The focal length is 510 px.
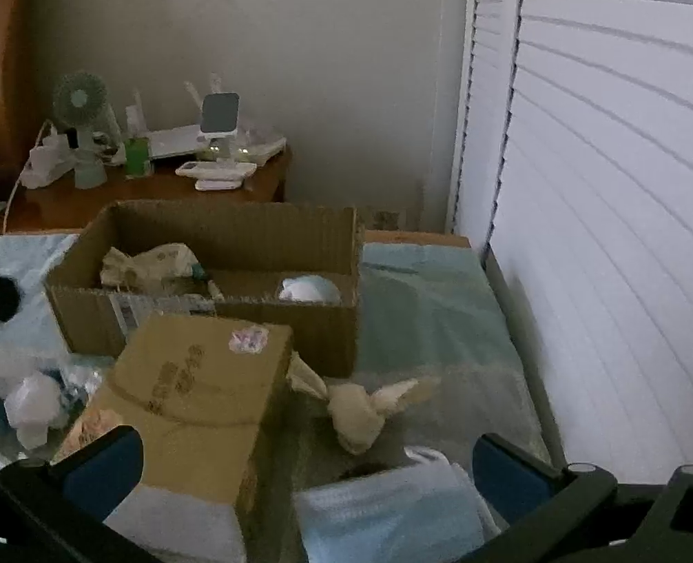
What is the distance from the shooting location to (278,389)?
27.4cm

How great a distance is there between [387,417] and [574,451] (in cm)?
12.5

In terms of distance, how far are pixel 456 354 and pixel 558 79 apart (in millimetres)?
225

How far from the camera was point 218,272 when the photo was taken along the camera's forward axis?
1.469 ft

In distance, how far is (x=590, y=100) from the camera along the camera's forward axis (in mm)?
294

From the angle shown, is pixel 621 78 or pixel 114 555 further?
pixel 621 78

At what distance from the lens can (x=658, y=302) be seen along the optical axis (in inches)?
8.41

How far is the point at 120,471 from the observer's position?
110mm

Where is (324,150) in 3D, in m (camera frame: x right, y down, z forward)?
(-0.042, -0.266, 1.021)

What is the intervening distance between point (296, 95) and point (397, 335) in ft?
2.363

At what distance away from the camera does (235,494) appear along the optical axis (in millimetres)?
200

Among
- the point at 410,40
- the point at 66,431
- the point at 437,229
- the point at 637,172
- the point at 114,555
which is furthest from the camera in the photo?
the point at 437,229

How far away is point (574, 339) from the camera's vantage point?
31.3 centimetres

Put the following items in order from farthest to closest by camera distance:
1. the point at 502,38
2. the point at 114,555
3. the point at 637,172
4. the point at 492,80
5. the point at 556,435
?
1. the point at 492,80
2. the point at 502,38
3. the point at 556,435
4. the point at 637,172
5. the point at 114,555

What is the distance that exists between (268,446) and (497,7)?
2.236ft

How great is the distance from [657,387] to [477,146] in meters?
0.657

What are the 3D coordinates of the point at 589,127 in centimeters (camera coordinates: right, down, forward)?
(15.8, -10.2, 29.7)

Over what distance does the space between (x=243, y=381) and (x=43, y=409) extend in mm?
137

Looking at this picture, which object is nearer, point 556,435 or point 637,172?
point 637,172

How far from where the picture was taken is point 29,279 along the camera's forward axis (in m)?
0.451

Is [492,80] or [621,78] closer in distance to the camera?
[621,78]

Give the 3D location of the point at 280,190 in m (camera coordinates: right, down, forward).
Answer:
(-0.120, -0.168, 0.934)

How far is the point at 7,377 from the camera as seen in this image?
0.284m
